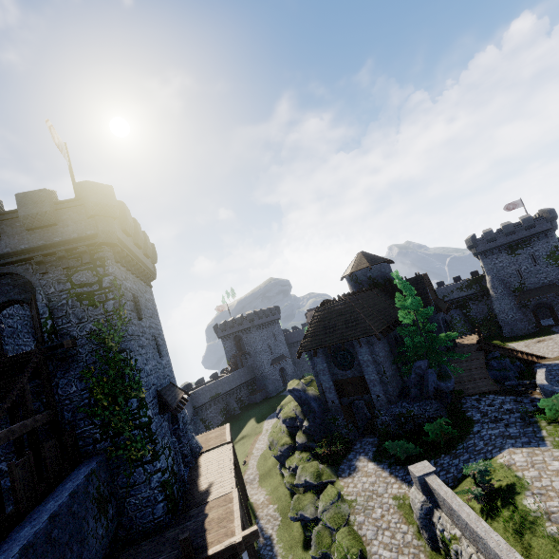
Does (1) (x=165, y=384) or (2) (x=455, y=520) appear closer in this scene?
(2) (x=455, y=520)

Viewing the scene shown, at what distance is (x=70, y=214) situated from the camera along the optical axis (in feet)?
50.8

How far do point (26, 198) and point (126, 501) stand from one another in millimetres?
15085

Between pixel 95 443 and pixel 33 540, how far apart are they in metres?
6.88

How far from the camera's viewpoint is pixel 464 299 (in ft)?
178

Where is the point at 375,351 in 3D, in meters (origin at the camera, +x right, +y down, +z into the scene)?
(7.18, 5.45, 22.63)

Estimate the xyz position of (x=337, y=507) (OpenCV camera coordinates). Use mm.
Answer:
(3327, 13095, 17267)

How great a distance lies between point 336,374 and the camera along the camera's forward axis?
2452 centimetres

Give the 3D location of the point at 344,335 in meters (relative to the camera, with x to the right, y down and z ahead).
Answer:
(5.06, 4.43, 23.68)

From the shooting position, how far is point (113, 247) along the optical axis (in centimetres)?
1671

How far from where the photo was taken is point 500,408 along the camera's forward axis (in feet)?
58.8

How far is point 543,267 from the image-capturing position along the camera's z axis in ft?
151

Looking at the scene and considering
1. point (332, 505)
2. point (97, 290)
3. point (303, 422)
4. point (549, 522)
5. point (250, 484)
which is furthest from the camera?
point (250, 484)

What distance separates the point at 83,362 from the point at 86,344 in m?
0.81

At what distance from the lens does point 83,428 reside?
14129 millimetres

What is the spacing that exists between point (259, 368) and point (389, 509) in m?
47.4

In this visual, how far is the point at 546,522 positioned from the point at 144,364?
1783 centimetres

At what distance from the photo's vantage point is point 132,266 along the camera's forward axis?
19654mm

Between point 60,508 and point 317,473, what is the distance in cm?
1578

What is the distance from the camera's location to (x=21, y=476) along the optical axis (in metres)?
9.40

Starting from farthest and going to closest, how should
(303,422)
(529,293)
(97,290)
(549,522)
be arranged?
(529,293) > (303,422) > (97,290) > (549,522)

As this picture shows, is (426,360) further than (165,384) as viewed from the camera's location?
Yes

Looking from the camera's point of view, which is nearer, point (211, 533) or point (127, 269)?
point (211, 533)
